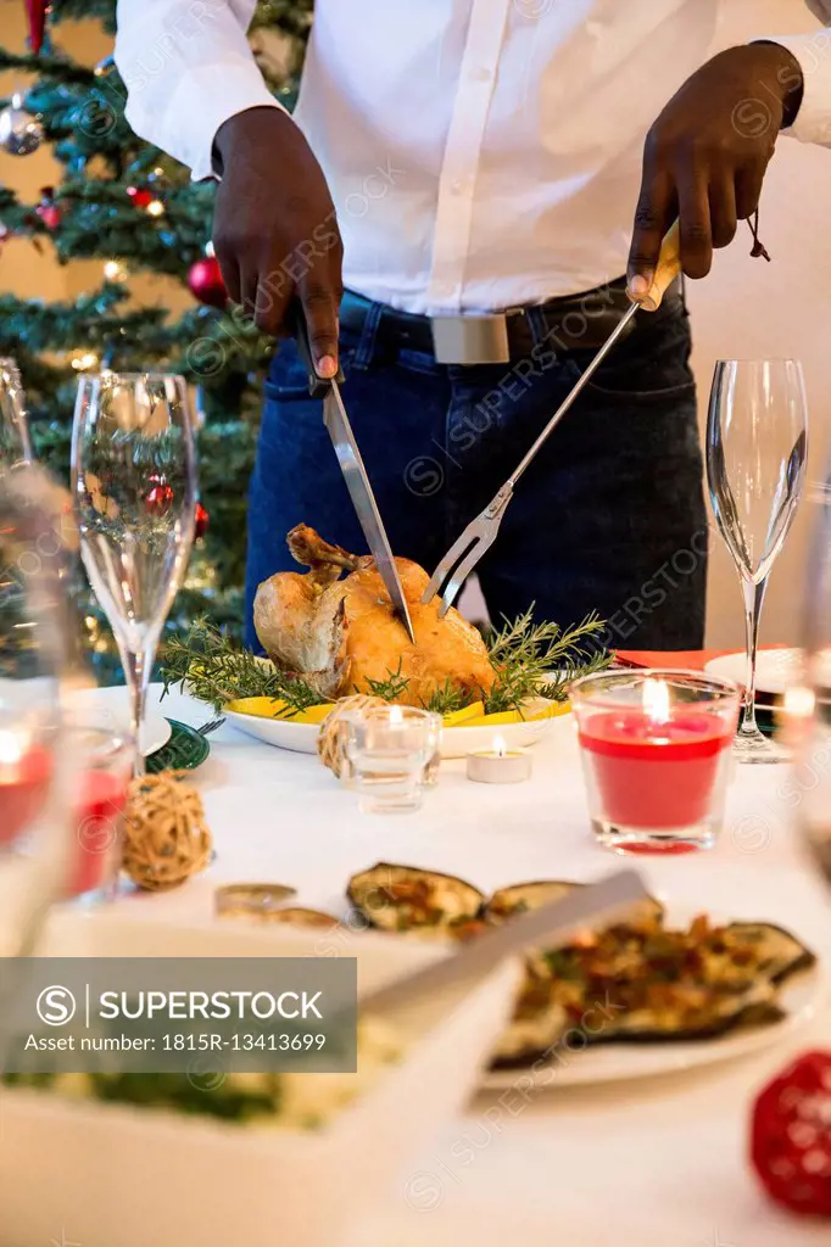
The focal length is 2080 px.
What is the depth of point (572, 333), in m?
1.881
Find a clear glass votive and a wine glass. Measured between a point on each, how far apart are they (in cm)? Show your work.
Clear glass votive: at (656, 758), depth ~ 118.0 cm
Wine glass: at (135, 510), depth ~ 125.5 cm
Offset in the image plane ~ 33.8 cm
Depth offset = 125.5 - 118.0 = 7.5 cm
Straight-line distance = sqrt(offset in the image plane**2 + depth offset**2) = sqrt(33.8**2 + 7.5**2) = 34.6 cm
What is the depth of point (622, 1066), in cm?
92.9
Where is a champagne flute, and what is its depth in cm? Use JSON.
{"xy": [756, 490], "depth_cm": 141.8}
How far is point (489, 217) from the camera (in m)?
1.905
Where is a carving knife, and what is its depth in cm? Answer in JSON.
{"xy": [353, 471], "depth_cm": 145.7}
